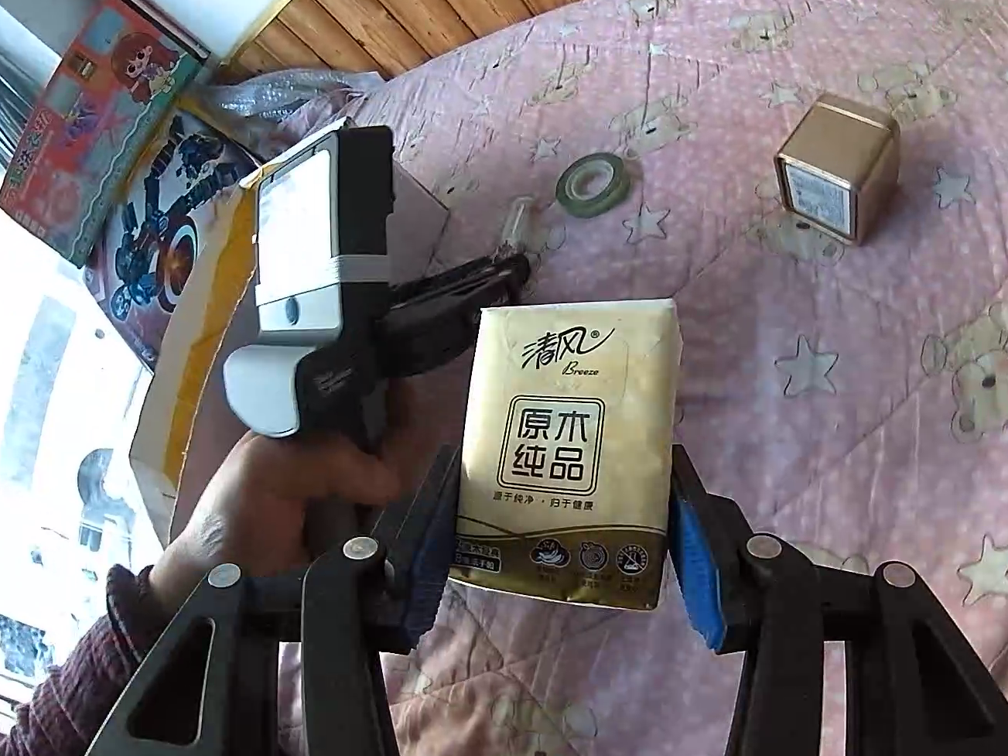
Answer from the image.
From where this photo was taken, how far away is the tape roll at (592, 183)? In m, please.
About 0.297 metres.
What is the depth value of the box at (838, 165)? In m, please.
About 0.172 metres.
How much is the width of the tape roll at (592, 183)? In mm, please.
About 48 millimetres.
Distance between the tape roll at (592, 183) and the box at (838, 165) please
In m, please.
About 0.162 metres.
